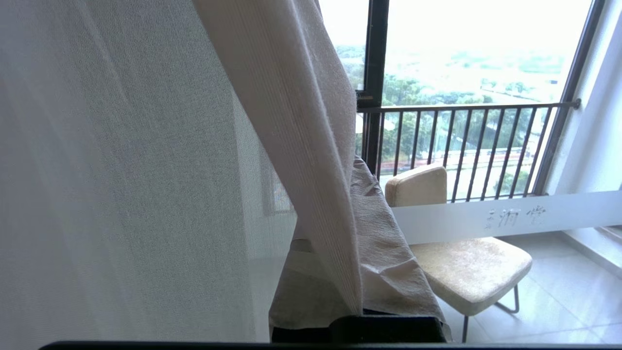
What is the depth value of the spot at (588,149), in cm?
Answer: 199 cm
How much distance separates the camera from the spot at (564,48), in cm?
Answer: 187 cm
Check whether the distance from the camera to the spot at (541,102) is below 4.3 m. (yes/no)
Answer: yes
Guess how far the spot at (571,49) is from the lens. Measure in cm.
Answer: 187 cm
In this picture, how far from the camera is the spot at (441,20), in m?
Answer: 1.79 m
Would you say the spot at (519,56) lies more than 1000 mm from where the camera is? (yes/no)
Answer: yes
